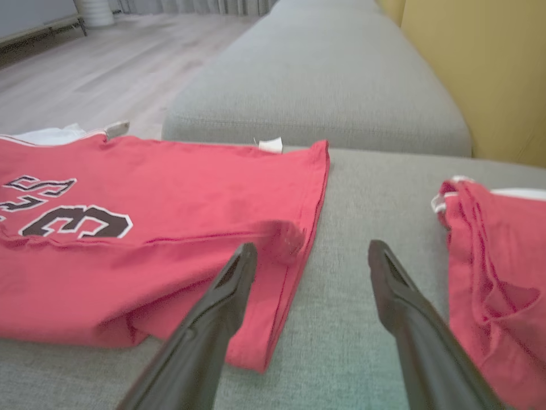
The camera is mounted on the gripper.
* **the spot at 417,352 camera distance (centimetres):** 6.2
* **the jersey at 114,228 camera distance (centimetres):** 22.0
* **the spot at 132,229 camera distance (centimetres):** 21.9
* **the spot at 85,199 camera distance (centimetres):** 25.4
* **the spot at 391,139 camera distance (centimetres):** 44.5
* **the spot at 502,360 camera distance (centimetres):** 11.4
